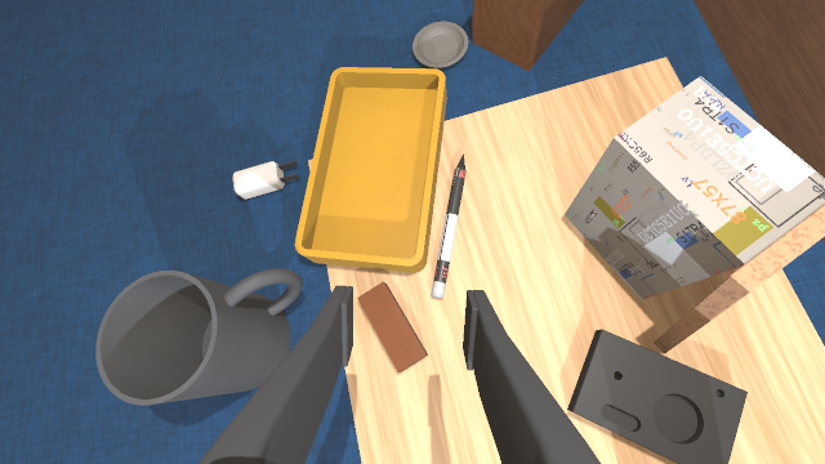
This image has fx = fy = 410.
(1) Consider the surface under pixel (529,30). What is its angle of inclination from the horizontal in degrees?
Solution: 89
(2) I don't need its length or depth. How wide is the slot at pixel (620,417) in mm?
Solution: 10
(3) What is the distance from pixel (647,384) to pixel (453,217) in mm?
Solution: 173
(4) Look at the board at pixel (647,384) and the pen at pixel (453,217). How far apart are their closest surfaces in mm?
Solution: 108
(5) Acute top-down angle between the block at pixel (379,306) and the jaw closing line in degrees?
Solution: 57
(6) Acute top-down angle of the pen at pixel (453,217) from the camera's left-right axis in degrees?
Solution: 78
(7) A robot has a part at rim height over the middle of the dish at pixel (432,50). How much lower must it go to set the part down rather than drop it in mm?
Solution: 6
